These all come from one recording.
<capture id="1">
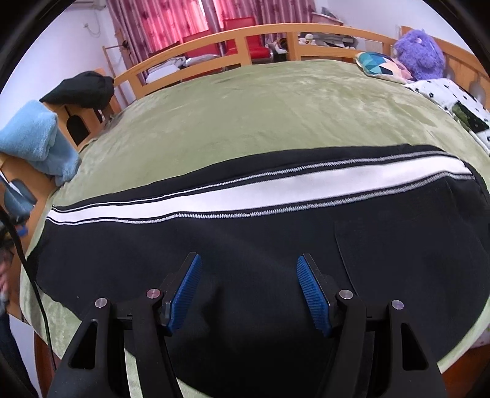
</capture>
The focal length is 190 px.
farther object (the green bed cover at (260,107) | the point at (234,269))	the green bed cover at (260,107)
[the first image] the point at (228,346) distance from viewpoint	115 millimeters
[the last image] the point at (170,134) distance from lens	430 millimeters
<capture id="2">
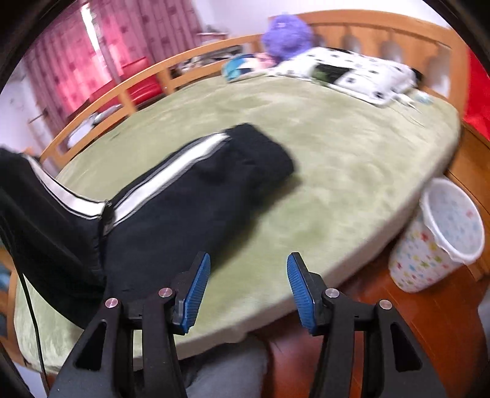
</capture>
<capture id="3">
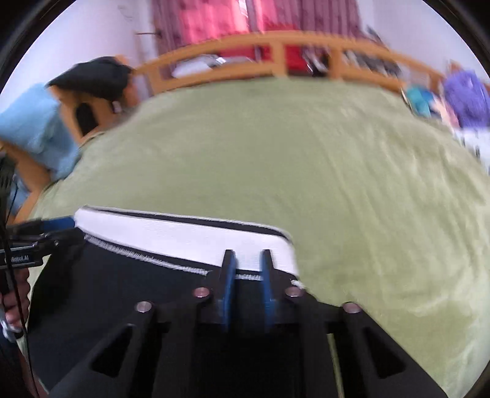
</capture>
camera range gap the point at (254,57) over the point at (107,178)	1112 millimeters
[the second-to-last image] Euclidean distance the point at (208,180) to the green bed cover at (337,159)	212 millimeters
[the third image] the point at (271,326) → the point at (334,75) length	966 millimeters
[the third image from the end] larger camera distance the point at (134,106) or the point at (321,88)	the point at (134,106)
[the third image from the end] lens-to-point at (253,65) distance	760 millimeters
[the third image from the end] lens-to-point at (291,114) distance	372 millimeters
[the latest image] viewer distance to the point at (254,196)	239 millimeters
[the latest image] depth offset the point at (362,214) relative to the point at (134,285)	86 millimeters
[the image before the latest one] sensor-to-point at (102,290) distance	213 millimeters
